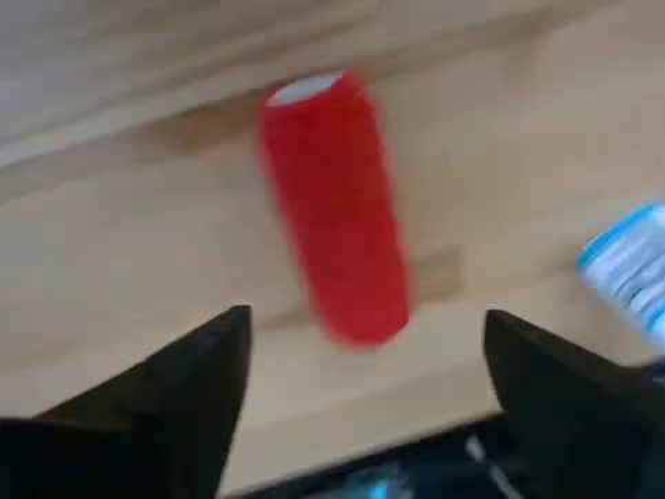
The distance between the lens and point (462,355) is 258 millimetres.
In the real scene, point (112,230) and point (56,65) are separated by 64 millimetres, point to point.
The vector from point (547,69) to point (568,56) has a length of 9 millimetres.
